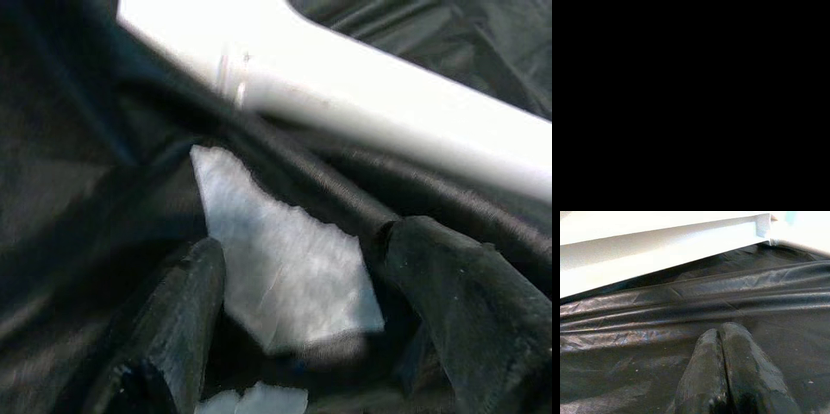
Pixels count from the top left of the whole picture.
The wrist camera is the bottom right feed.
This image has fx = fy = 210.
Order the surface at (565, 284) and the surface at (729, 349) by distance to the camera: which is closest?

surface at (729, 349)

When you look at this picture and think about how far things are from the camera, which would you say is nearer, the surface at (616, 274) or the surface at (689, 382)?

surface at (689, 382)

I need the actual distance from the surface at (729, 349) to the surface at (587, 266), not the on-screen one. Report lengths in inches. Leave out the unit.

7.5

